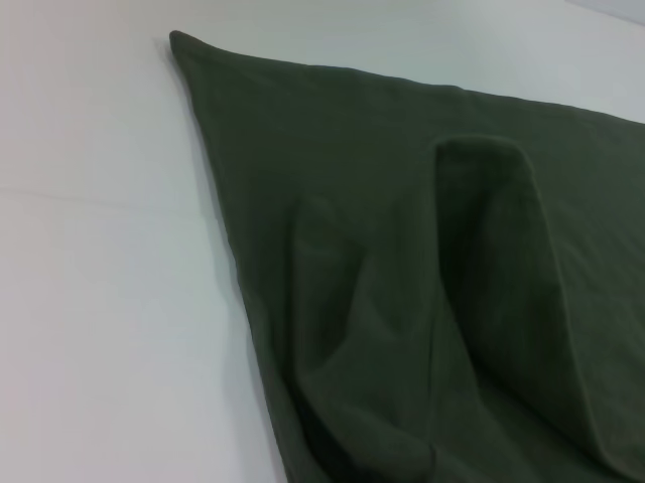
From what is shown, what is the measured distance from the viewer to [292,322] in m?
0.27

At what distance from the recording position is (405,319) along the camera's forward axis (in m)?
0.29

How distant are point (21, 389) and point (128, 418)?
3.7 centimetres

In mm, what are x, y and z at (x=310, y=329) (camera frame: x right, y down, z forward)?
(-2, 37, 268)

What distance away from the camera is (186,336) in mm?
249

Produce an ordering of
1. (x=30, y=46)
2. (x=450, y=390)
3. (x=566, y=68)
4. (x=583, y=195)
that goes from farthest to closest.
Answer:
(x=566, y=68), (x=583, y=195), (x=30, y=46), (x=450, y=390)

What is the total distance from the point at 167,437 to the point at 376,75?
35.0 centimetres

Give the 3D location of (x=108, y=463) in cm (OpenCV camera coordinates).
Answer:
(-6.8, 7.2, 20.2)

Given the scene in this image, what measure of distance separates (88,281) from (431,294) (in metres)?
0.16

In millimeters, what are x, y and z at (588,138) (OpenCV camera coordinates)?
(232, -91, 529)

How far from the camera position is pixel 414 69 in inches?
20.55

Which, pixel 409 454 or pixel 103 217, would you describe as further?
pixel 103 217

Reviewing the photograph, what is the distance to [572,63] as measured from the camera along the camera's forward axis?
2.200ft

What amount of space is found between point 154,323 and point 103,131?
0.13 meters

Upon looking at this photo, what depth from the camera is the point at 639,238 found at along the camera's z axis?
0.43m

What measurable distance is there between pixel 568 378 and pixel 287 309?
0.13 metres

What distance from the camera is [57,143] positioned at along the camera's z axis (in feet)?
1.01

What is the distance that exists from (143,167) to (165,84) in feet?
0.29

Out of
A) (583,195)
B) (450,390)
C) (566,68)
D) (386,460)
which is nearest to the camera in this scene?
(386,460)

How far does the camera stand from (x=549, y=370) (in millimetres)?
285

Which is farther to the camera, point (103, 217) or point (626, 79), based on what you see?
point (626, 79)

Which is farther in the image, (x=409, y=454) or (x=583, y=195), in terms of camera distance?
(x=583, y=195)

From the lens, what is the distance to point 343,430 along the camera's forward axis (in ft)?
0.72
